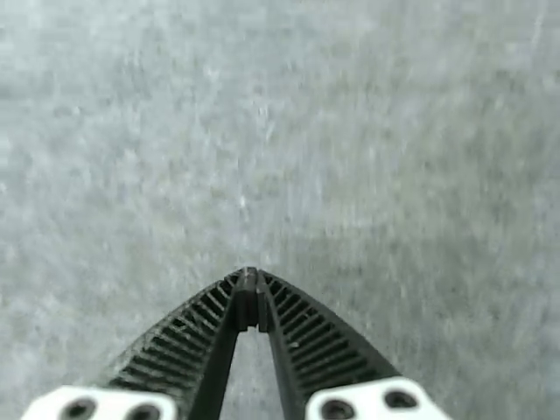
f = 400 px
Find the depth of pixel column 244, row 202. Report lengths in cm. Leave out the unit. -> 16.0
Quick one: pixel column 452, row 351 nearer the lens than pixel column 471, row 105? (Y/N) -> Y.
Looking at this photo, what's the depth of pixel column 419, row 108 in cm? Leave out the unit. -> 16.7
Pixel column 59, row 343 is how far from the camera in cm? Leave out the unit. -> 14.9
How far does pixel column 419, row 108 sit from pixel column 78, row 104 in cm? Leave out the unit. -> 14.9
